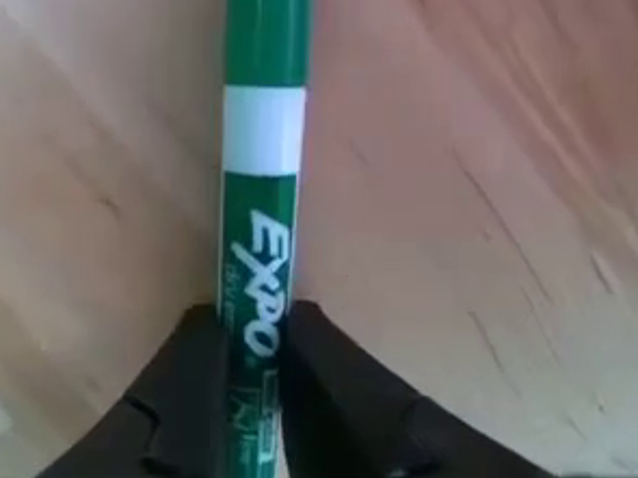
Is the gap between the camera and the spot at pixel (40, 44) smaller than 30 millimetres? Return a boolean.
False

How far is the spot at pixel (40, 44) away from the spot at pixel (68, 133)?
11 millimetres

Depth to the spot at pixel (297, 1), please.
73 millimetres

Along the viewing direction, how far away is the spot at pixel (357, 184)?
86 millimetres

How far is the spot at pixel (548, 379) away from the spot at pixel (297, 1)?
58 millimetres

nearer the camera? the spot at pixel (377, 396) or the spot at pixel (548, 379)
The spot at pixel (377, 396)

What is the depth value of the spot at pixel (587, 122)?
87 millimetres

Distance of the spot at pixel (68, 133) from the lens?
78 millimetres

